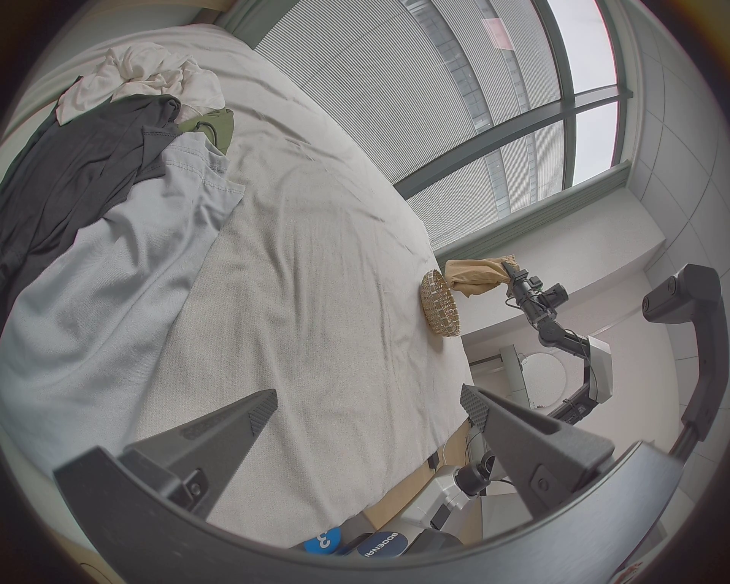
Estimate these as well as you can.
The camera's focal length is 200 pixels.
Work out how far the surface at (405,319) is from the camera's viewpoint. (Unit: centimetres) Say it as you would aloud.
fifty-five centimetres

Work out how far the surface at (395,175) is from the camera's viewpoint. (Unit: centimetres) Say it as you would aloud.
one hundred thirty-eight centimetres

Work out how far the surface at (316,434) is from the camera's viewpoint. (Unit: centimetres) Say it as you would aloud.
twenty-two centimetres

Work out how far the surface at (509,242) is from the camera's viewpoint. (Unit: centimetres) Say it as you would aloud.
one hundred seventy-seven centimetres

